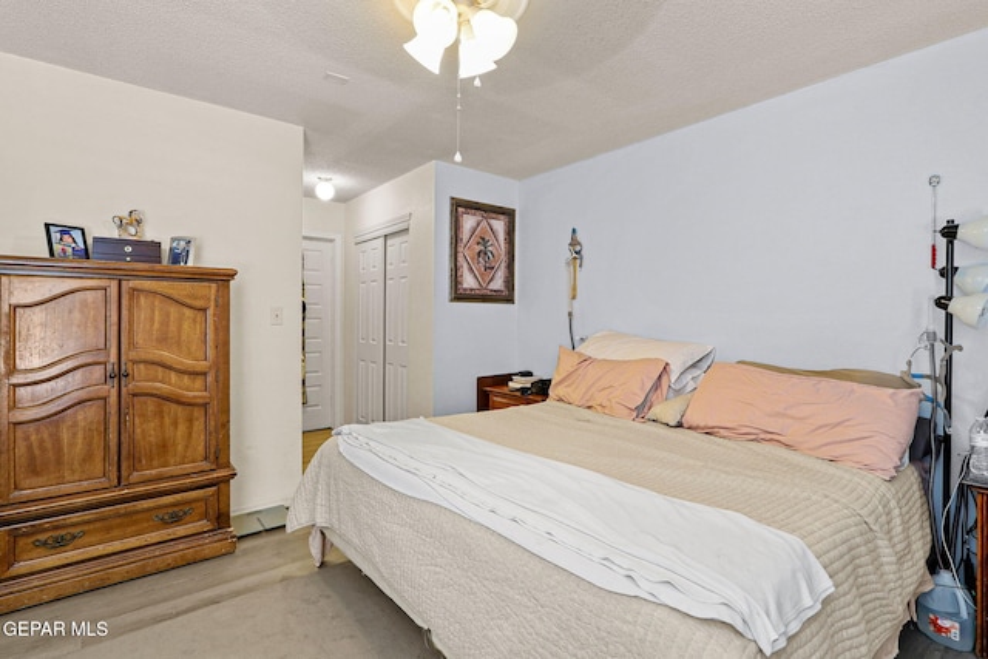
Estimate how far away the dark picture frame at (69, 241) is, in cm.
236.3
